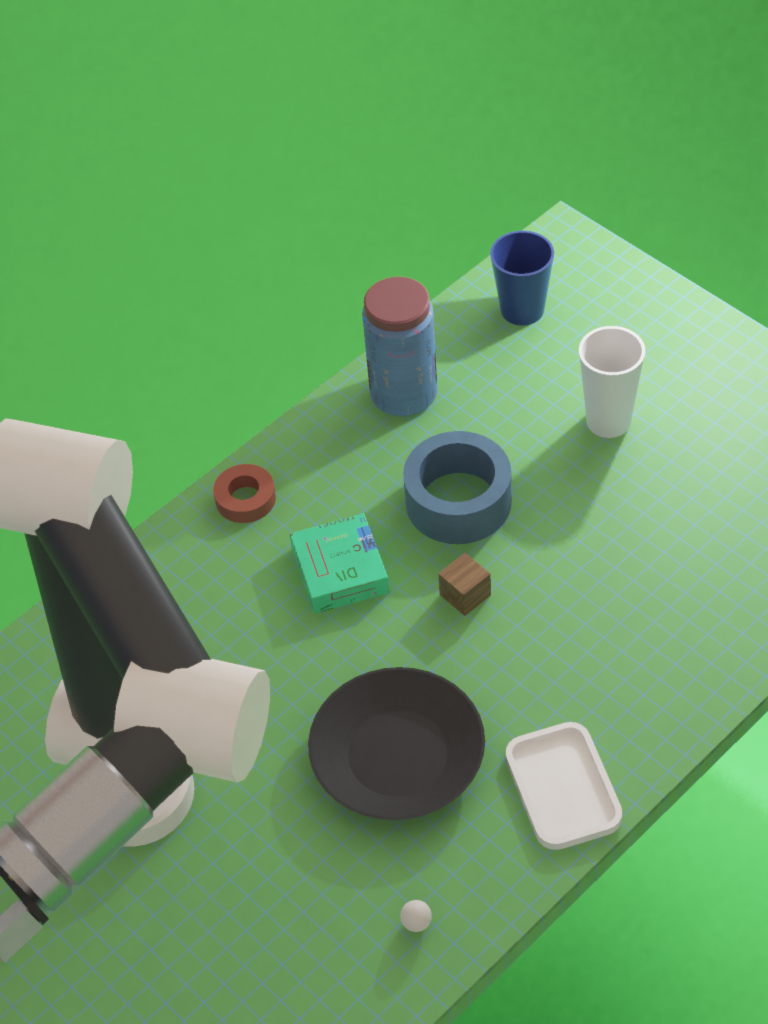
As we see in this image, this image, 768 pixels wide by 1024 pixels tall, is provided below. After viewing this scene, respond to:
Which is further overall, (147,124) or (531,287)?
(147,124)

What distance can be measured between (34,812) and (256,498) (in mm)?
652

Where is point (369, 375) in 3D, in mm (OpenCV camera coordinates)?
(-15, -143, 2052)

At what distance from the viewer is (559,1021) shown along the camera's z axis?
2333 mm

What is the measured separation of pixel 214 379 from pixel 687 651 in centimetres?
129.8

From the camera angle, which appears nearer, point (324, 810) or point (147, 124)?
point (324, 810)

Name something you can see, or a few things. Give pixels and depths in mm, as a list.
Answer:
- ball (416,915): 1691 mm
- jar (400,346): 1983 mm

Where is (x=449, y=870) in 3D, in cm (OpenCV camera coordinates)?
(5.8, 31.9, 174.5)

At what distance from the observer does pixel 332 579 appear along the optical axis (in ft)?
6.286

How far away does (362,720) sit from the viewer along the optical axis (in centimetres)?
184.0

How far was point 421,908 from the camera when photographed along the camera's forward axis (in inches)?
66.73

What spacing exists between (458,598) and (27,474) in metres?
0.575

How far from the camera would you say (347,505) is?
2006 millimetres

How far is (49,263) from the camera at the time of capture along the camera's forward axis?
10.422 feet

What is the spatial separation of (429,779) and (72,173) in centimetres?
180.6

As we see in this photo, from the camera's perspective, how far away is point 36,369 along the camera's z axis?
3.034 metres

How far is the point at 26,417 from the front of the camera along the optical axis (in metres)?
2.975

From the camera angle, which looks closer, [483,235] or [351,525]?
[351,525]
